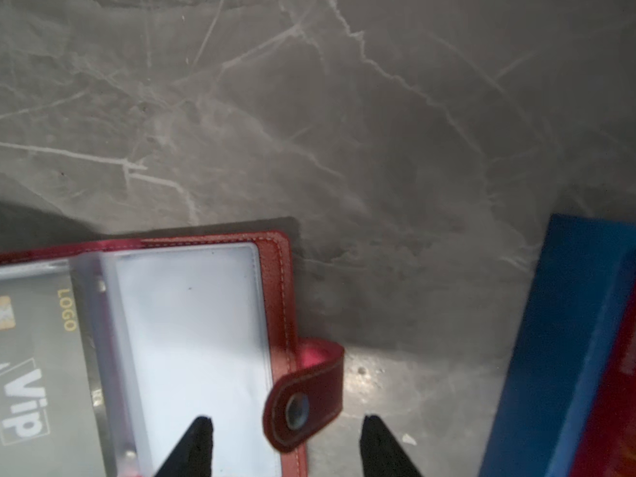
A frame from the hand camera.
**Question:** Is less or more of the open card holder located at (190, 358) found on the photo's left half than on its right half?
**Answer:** More.

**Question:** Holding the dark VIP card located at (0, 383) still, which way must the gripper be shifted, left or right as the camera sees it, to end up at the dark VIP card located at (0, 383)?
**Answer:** Left.

